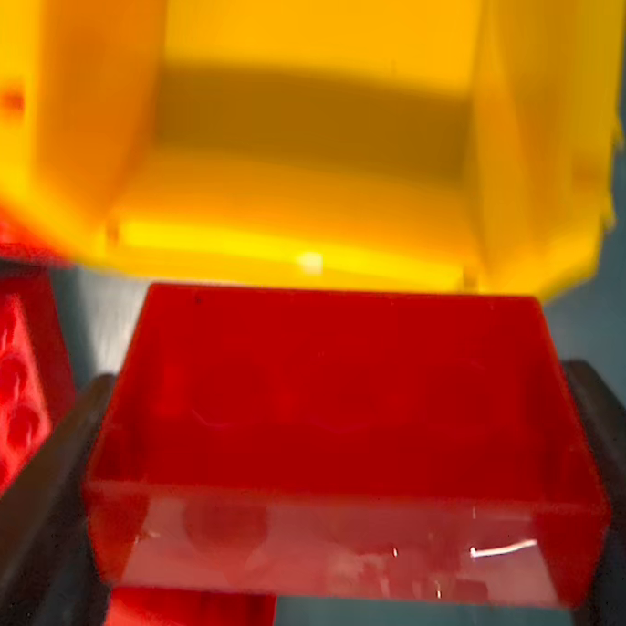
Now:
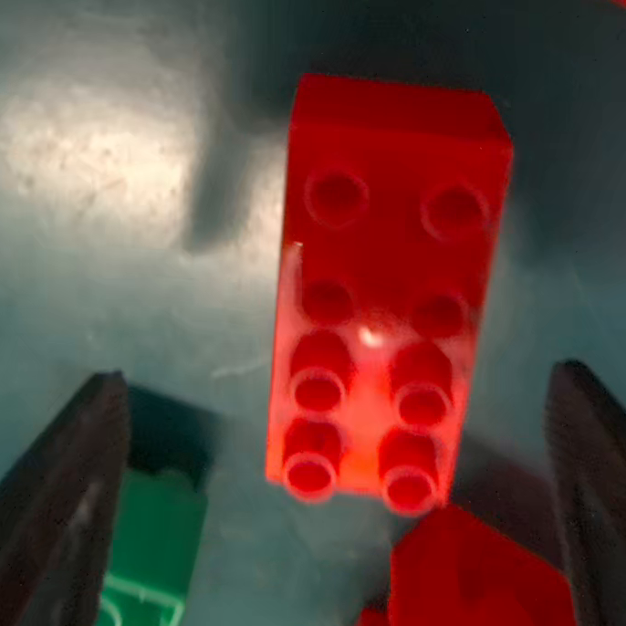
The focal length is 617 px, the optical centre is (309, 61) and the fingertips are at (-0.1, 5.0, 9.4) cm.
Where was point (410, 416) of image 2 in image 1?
[9, 442]
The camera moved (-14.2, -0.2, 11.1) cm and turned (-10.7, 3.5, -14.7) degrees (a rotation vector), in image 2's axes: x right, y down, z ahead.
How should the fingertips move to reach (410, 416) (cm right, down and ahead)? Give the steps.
Same point in image 1: (9, 442)
Lens distortion: small
With the camera's turn undone = (9, 442) rotated by (10.7, -3.5, 14.7) degrees = (-82, 223)
Parallax in x = -82 - 410 = -492 px
Pixels from centre = -82 - 309 = -391 px
Depth = (focal length * move right - pixels from centre * move ahead) / parallax = (617 * (-14.2) - (-391) * 11.1) / (-492) = (-8761.4 - (-4340.1)) / (-492) = -4421.3 / (-492) = 9.0 cm
Right of the camera ~ 1.5 cm
Down from the camera ~ 4.9 cm
From the fingertips = (right, down, depth) - fingertips = (1.5, 4.9, 9.0) - (-0.1, 5.0, 9.4) = (1.6, -0.1, -0.4) cm
Between the fingers? yes
